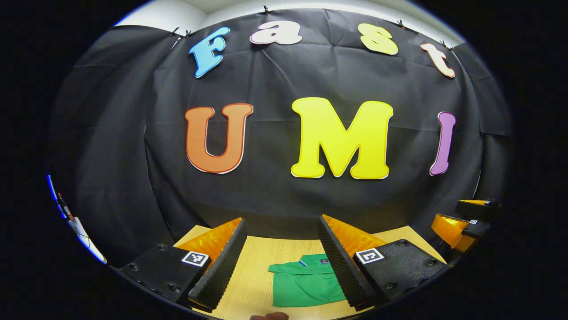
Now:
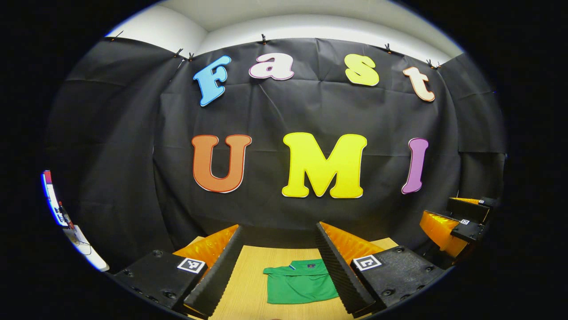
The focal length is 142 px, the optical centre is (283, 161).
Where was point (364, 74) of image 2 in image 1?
[381, 42]
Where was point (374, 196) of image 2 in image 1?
[401, 177]
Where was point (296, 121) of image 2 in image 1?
[307, 85]
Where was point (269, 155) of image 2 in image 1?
[274, 125]
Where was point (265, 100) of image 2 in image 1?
[269, 65]
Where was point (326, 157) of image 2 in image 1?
[346, 127]
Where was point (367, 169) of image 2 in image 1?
[394, 144]
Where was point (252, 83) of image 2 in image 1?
[254, 49]
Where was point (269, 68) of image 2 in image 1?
[273, 34]
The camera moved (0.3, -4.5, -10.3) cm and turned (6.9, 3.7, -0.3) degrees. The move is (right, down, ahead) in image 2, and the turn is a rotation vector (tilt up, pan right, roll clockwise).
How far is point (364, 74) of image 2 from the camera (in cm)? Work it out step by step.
In image 1: (381, 42)
Lens distortion: too large to triangulate
Depth ≈ 42.9 cm
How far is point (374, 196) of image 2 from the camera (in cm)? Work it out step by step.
In image 1: (401, 177)
Lens distortion: too large to triangulate
Depth ≈ 49.7 cm
